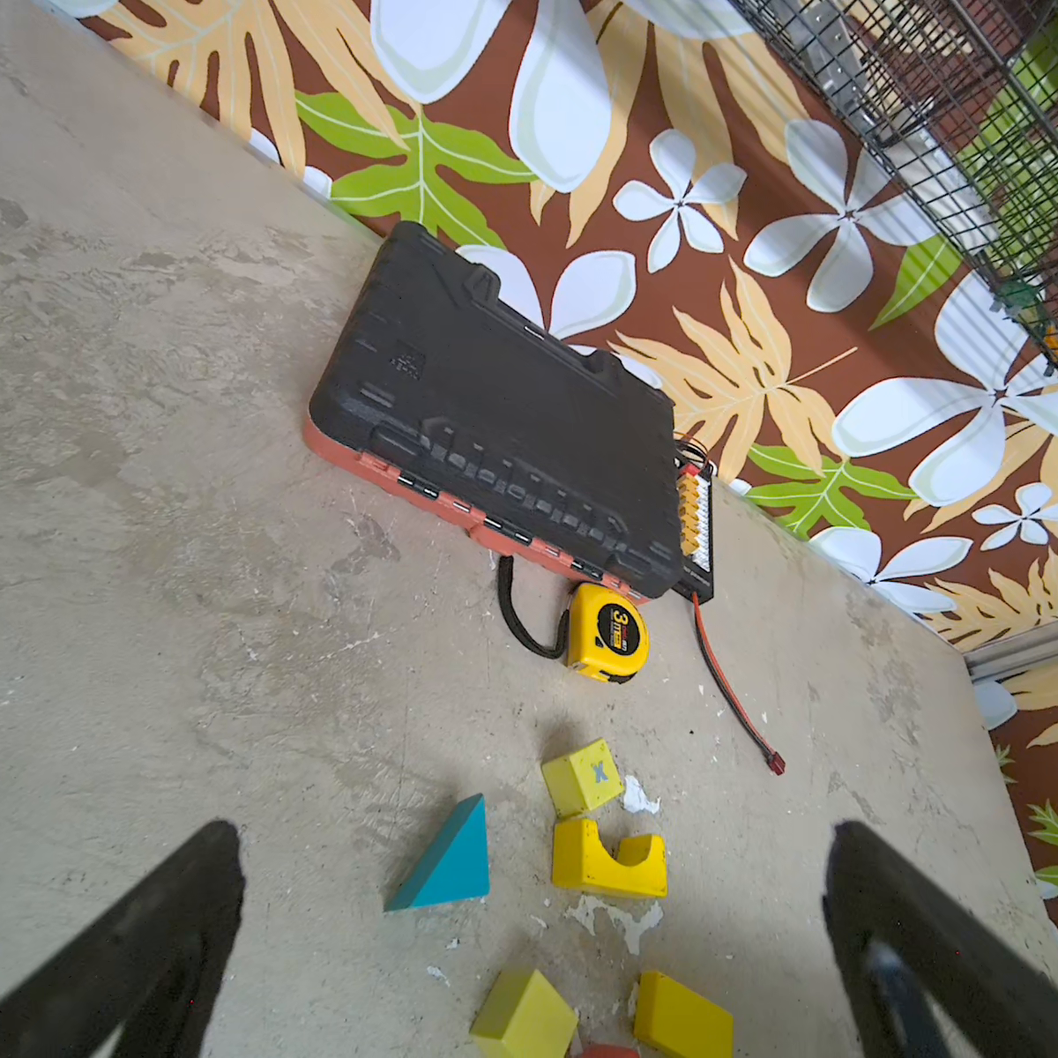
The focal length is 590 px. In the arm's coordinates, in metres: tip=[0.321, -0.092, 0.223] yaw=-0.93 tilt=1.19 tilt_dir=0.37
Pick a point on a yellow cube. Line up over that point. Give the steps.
Yellow cube: at (523, 1026)
Going straight down, the gripper lands at: (228, 947)
Gap right in the picture: about 0.119 m
Gap up in the picture: about -0.025 m
Picture right, in the arm's axes = (cos(yaw), sin(yaw)) = (cos(-0.93), sin(-0.93)) = (0.598, -0.802)
Picture up, in the arm's axes = (-sin(yaw), cos(yaw)) = (0.802, 0.598)
Move = gap right * picture right + gap up * picture up = 0.119 * (0.598, -0.802) + (-0.025) * (0.802, 0.598) = (0.051, -0.110) m
Goal = tip + move = (0.321, -0.092) + (0.051, -0.110) = (0.372, -0.202) m
Length of the move = sqrt(0.051^2 + (-0.110)^2) = 0.121 m
Lined up before the move (within 0.02 m)? 0.121 >= 0.02, so no
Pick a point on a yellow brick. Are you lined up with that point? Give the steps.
Yellow brick: at (593, 872)
Going straight down, the gripper lands at: (228, 947)
Gap right in the picture: about 0.161 m
Gap up in the picture: about 0.032 m
Picture right, in the arm's axes = (cos(yaw), sin(yaw)) = (cos(-0.93), sin(-0.93)) = (0.598, -0.802)
Picture up, in the arm's axes = (-sin(yaw), cos(yaw)) = (0.802, 0.598)
Move = gap right * picture right + gap up * picture up = 0.161 * (0.598, -0.802) + 0.032 * (0.802, 0.598) = (0.122, -0.110) m
Goal = tip + move = (0.321, -0.092) + (0.122, -0.110) = (0.443, -0.202) m
Length of the move = sqrt(0.122^2 + (-0.110)^2) = 0.164 m
Lined up (within 0.02 m)? 0.164 >= 0.02, so no
